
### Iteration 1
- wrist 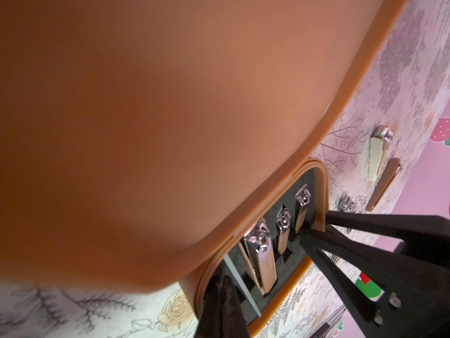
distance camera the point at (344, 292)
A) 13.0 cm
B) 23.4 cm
A
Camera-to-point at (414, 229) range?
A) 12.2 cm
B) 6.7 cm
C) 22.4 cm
A
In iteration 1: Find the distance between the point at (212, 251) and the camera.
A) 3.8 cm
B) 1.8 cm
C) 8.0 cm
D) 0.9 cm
C

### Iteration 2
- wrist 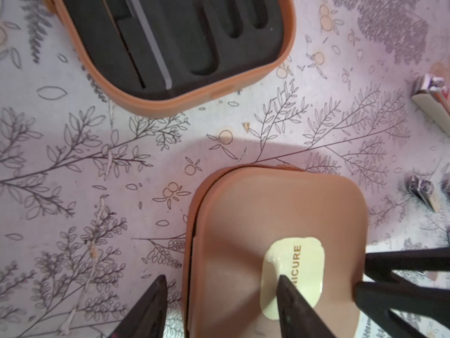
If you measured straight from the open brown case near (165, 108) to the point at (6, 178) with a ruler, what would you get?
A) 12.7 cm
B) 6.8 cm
B
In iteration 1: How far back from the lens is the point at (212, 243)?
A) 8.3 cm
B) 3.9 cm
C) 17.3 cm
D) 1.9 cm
A
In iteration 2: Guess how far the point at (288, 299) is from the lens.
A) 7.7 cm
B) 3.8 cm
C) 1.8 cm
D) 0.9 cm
A
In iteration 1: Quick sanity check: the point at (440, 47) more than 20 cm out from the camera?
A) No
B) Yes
B
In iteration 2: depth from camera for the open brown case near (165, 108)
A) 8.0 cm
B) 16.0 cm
A
